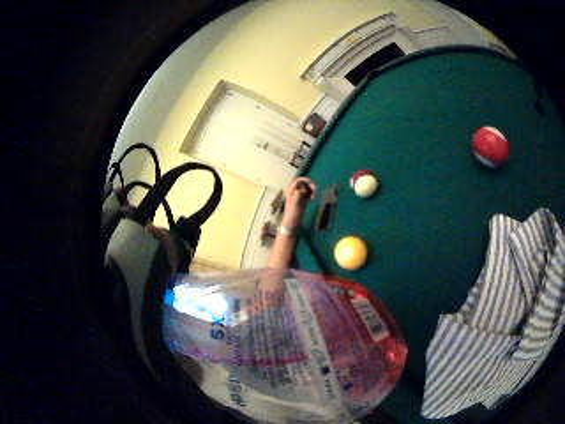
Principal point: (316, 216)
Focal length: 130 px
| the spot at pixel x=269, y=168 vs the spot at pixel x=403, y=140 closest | the spot at pixel x=403, y=140 |
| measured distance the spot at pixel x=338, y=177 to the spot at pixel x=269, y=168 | 2040 mm |
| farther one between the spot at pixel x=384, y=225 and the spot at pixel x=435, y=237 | the spot at pixel x=384, y=225 |
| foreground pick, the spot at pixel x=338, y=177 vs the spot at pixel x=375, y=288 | the spot at pixel x=375, y=288 |
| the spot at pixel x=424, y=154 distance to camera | 186 mm |
